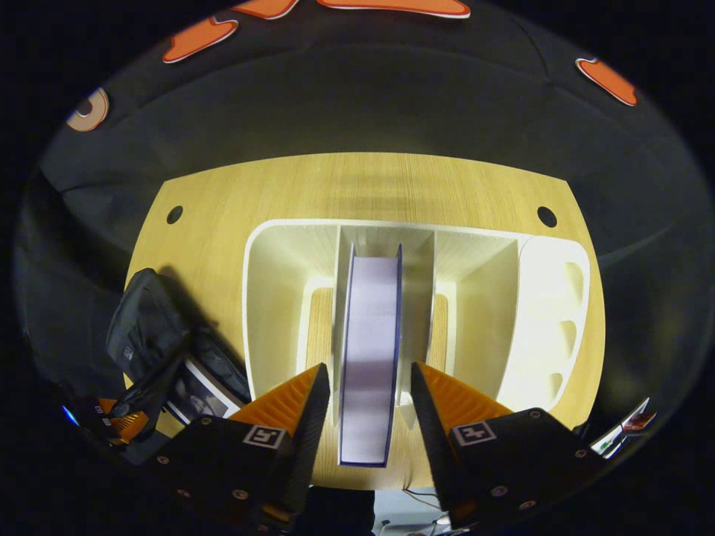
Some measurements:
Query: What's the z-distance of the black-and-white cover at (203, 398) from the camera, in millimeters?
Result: 276 millimeters
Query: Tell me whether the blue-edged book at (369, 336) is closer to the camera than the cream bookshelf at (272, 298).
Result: Yep
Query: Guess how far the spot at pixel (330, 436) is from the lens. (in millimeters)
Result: 282 millimeters
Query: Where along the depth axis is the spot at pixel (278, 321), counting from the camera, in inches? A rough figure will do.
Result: 11 inches
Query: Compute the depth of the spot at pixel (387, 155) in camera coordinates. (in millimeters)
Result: 436 millimeters
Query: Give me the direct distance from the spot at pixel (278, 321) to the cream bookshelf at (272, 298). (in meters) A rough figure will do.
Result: 0.04 meters
